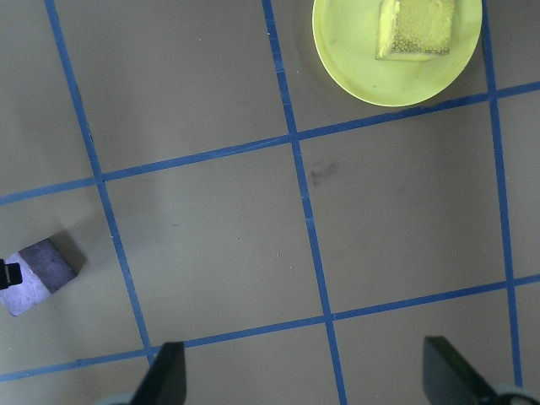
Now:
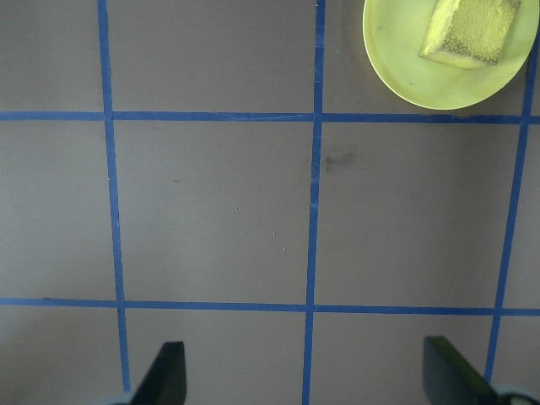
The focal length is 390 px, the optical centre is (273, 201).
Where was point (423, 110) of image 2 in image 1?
[392, 109]
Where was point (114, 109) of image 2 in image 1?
[103, 171]
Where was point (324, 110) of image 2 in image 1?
[298, 129]
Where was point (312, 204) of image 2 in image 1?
[307, 219]
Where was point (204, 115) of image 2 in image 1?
[187, 158]
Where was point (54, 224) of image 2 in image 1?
[71, 290]
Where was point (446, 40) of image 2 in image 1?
[395, 42]
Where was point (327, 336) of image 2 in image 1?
[351, 341]
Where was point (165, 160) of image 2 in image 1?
[161, 208]
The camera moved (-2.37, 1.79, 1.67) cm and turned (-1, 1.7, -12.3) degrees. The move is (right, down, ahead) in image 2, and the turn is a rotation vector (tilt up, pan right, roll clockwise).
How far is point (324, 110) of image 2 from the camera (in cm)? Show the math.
In image 1: (298, 129)
Lens distortion: small
Corrected for the turn = (298, 129) rotated by (1, -1.7, 12.3) degrees = (302, 128)
Disparity in x = 302 - 324 = -22 px
Pixels from centre = 302 - 273 = 29 px
Depth = (focal length * move right - pixels from centre * move ahead) / disparity = (390 * (-2.37) - 29 * 1.67) / (-22) = (-924.3 - 48.43) / (-22) = -972.73 / (-22) = 44.2 cm
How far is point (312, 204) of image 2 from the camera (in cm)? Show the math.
In image 1: (307, 219)
Lens distortion: small
Corrected for the turn = (307, 219) rotated by (1, -1.7, 12.3) degrees = (292, 218)
Disparity in x = 292 - 312 = -20 px
Pixels from centre = 292 - 273 = 19 px
Depth = (focal length * move right - pixels from centre * move ahead) / disparity = (390 * (-2.37) - 19 * 1.67) / (-20) = (-924.3 - 31.73) / (-20) = -956.03 / (-20) = 47.8 cm
